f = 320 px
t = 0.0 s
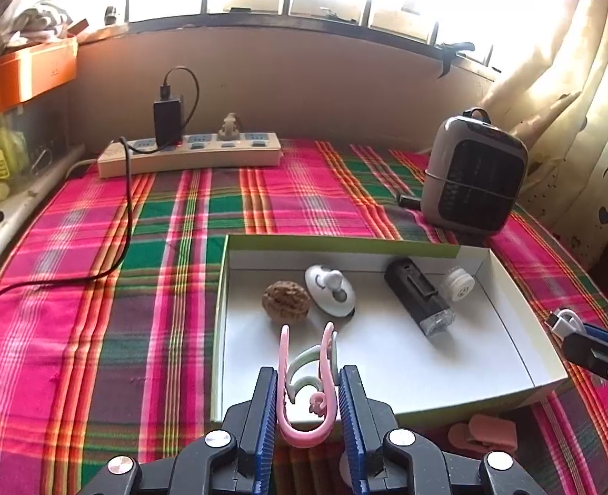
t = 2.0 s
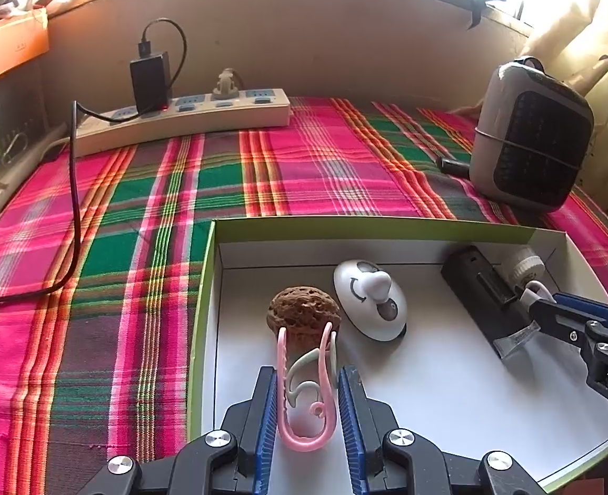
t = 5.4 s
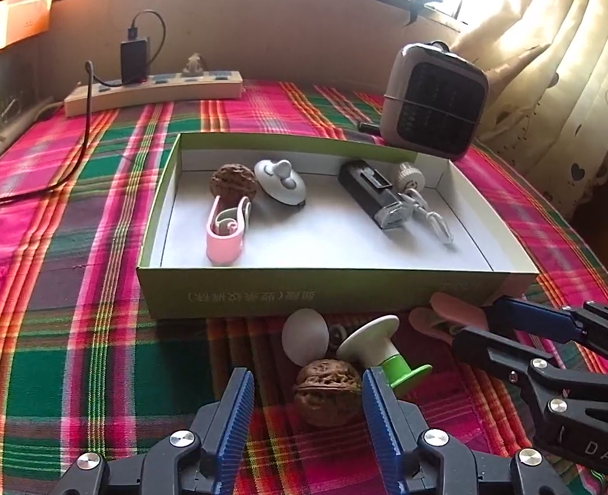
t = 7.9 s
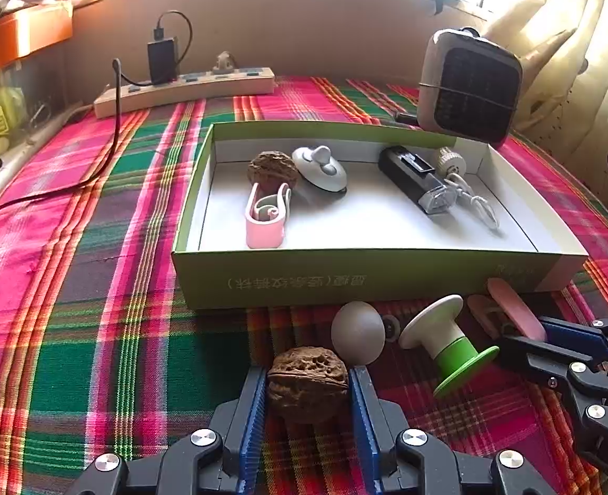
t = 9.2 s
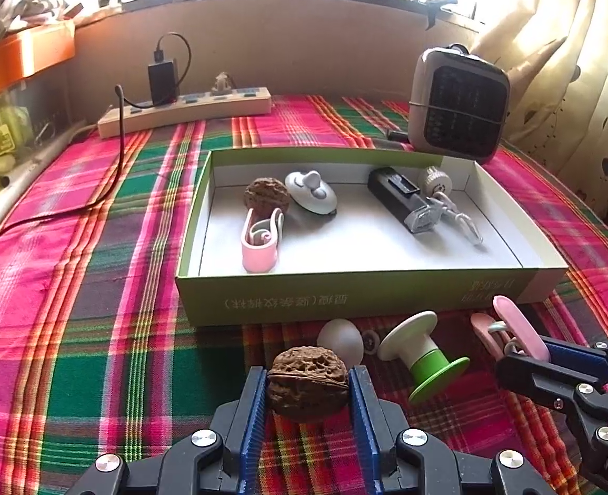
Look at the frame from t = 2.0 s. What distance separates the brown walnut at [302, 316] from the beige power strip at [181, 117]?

Around 27.6 cm.

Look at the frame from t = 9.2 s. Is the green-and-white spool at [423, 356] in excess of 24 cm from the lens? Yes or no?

No.

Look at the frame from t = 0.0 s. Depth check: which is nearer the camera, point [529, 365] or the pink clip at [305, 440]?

The pink clip at [305, 440].

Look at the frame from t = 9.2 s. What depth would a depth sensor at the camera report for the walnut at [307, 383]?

Around 10.1 cm.

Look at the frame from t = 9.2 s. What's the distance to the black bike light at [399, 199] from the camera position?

Around 23.6 cm.

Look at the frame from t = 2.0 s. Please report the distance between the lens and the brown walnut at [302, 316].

Around 13.0 cm.

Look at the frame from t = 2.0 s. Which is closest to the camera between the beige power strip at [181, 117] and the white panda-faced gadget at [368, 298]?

The white panda-faced gadget.

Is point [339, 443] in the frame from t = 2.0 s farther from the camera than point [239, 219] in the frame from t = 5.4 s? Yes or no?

No.

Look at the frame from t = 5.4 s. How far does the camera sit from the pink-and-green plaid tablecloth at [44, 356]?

Around 11.8 cm.

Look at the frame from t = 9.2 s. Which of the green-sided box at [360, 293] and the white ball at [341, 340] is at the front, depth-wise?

The white ball.

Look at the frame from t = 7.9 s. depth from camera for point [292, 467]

Around 9.7 cm.

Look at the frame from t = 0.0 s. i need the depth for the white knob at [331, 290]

Around 22.3 cm.

